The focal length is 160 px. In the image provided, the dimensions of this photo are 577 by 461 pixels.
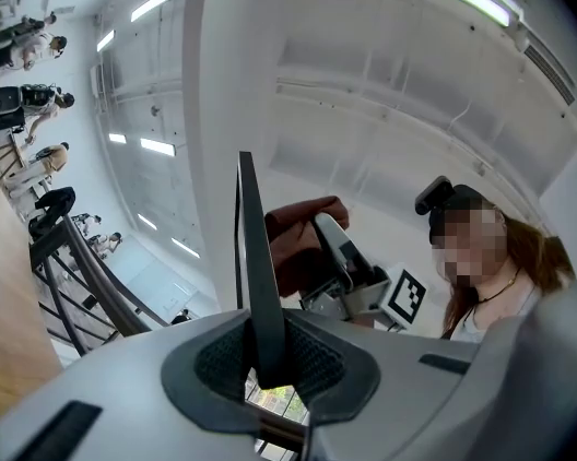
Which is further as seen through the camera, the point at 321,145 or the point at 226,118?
the point at 321,145

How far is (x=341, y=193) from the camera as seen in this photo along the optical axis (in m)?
2.62

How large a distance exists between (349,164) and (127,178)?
636.5 cm

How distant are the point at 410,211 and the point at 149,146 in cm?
472.9

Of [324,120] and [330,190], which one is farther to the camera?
[330,190]

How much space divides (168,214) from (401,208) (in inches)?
237.94

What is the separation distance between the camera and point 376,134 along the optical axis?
6.269ft

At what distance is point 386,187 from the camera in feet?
7.50

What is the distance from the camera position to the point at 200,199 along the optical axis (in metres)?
1.70

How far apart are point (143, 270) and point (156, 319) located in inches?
169.07

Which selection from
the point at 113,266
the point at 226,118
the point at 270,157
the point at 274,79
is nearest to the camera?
the point at 226,118

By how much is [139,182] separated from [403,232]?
7093 millimetres

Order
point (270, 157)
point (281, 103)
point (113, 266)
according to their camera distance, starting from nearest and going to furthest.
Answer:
point (281, 103), point (270, 157), point (113, 266)

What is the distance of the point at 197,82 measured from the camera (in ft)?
2.99

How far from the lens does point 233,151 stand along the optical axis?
1715 millimetres

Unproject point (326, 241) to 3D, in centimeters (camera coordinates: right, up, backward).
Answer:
(4.9, -1.5, -21.4)

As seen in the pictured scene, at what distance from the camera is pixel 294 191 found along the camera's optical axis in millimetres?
2903

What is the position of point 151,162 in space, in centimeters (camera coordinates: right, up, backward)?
(-377.1, 195.1, -347.9)

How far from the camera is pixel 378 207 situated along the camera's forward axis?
2.51m

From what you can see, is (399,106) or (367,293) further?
(399,106)

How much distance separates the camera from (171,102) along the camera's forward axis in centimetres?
237.2

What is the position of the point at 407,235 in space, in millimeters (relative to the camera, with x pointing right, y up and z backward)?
(2020, -84, -2573)

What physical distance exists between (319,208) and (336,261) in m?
0.08
